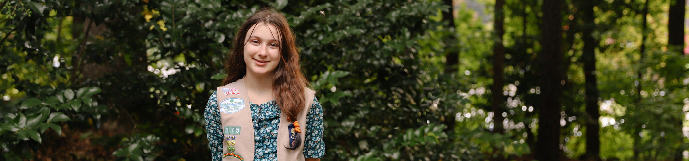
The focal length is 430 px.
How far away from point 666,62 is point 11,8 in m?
7.30

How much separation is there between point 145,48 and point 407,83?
6.38 feet

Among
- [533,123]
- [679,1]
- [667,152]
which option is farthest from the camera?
[533,123]

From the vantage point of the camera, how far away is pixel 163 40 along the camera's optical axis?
256 centimetres

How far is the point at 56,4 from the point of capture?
8.38 ft

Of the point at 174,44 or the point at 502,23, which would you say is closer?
the point at 174,44

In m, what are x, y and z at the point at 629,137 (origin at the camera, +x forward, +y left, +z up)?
(9.55, -6.32, -1.28)

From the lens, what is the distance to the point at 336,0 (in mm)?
2982

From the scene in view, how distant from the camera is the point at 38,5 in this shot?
2.29 metres

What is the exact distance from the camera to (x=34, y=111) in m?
2.31

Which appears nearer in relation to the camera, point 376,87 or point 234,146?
point 234,146

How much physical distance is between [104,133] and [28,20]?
3.30 meters

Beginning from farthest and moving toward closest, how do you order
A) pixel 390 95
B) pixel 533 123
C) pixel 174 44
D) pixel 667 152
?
1. pixel 533 123
2. pixel 667 152
3. pixel 390 95
4. pixel 174 44

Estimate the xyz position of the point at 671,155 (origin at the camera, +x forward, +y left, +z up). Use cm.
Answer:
(569, -432, -100)

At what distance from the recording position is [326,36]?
8.79 feet

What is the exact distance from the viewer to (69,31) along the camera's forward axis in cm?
653

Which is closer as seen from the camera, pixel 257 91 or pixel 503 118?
pixel 257 91

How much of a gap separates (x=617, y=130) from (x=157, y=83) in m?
8.44

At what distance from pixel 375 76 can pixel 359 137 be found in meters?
0.68

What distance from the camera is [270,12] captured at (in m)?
1.71

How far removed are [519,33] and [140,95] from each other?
7.89 metres

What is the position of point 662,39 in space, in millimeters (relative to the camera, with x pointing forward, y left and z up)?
(9141, -6754, 865)

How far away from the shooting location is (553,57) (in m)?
6.82
